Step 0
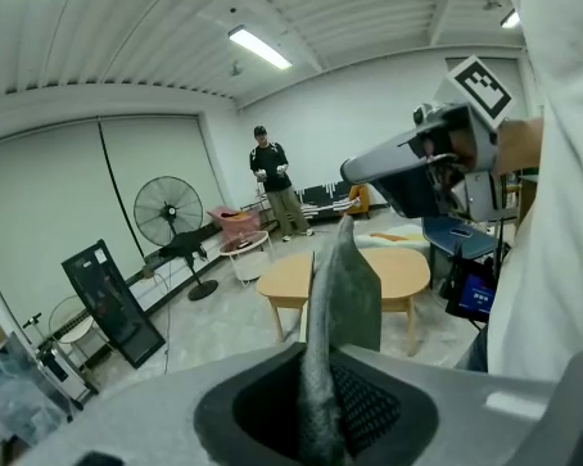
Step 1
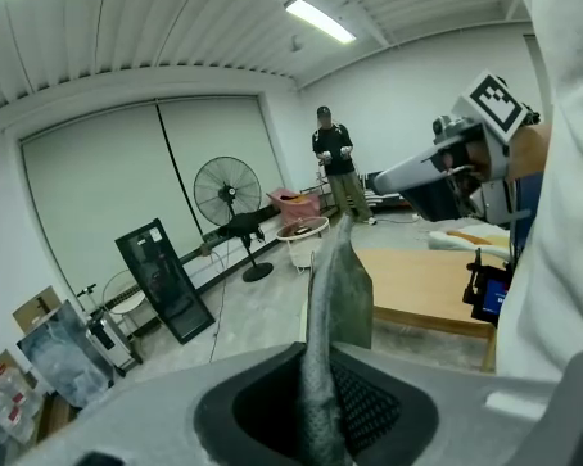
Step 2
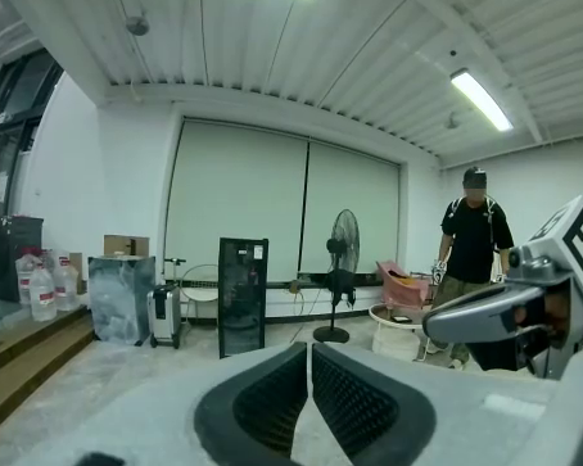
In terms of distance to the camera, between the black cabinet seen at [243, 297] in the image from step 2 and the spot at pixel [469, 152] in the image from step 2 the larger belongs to the spot at pixel [469, 152] in the image from step 2.
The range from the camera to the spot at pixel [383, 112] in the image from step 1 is 2.89 m.
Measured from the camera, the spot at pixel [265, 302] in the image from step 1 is 1.80 m away.
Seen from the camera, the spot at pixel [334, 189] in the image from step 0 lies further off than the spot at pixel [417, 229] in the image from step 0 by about 2.14 m.
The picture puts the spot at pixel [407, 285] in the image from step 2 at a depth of 2.20 m.
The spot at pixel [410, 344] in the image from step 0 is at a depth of 0.82 m.
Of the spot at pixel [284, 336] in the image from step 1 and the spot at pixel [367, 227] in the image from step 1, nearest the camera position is the spot at pixel [284, 336] in the image from step 1.
